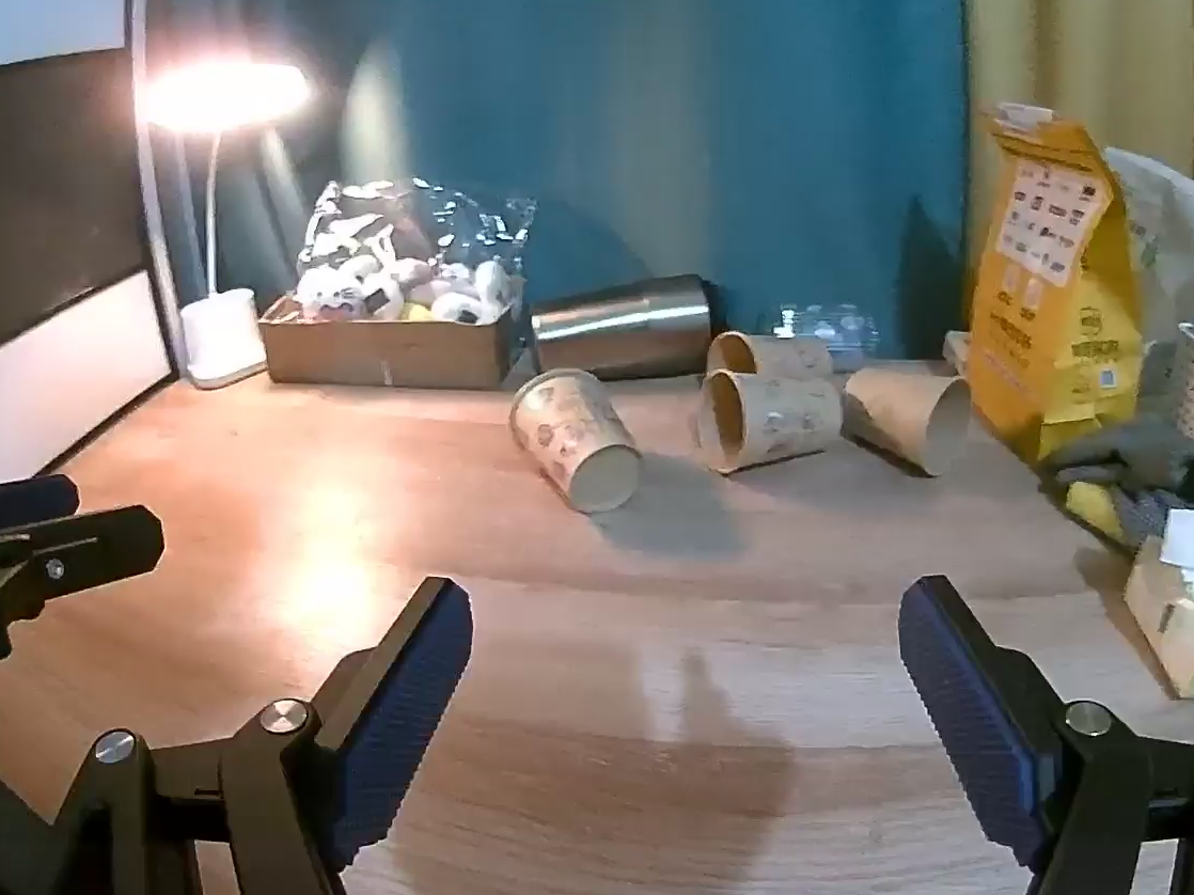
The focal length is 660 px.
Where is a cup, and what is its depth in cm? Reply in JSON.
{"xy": [566, 425], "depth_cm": 40.7}
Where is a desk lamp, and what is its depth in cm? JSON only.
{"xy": [210, 97], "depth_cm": 43.5}
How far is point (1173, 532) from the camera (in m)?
0.27
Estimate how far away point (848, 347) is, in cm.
58.2
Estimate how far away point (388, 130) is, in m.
0.56
